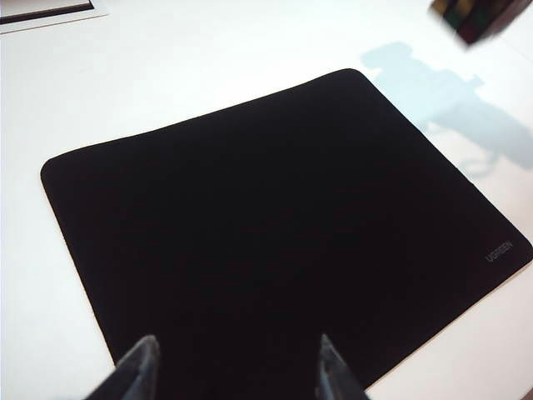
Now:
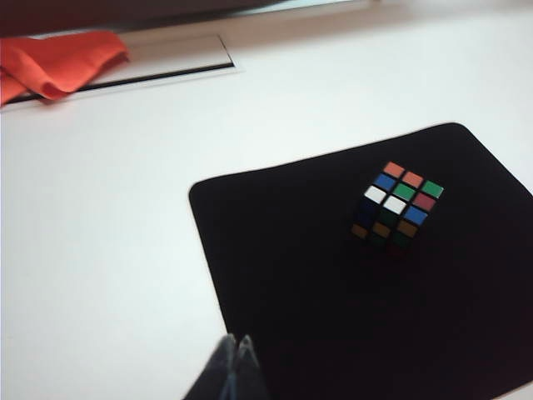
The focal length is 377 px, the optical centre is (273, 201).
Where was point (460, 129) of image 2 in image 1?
[356, 75]
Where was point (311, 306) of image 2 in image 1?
[206, 292]
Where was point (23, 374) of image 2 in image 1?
out of view
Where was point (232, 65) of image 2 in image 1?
[91, 7]
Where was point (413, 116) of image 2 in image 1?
[307, 62]
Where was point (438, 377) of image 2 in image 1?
[349, 346]
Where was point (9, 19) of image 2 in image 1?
out of view
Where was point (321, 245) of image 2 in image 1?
[214, 219]
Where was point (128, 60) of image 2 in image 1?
out of view
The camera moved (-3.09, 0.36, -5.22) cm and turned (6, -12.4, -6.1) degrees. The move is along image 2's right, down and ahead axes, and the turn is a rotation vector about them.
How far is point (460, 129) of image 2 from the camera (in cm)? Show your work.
In image 1: (356, 75)
Lens distortion: small
With the camera's turn undone = (356, 75) rotated by (-6, 12.4, 6.1) degrees = (455, 124)
Disparity in x = 455 - 460 = -5 px, too small to triangulate
Estimated depth ~ 49.1 cm
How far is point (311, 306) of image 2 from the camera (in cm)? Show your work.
In image 1: (206, 292)
Lens distortion: small
With the camera's turn undone = (206, 292) rotated by (-6, 12.4, 6.1) degrees = (276, 330)
Disparity in x = 276 - 311 = -35 px
Pixels from centre = 276 - 273 = 3 px
Depth = (focal length * move right - pixels from centre * move ahead) / disparity = (377 * (-3.09) - 3 * (-5.22)) / (-35) = (-1164.93 - (-15.66)) / (-35) = -1149.27 / (-35) = 32.8 cm
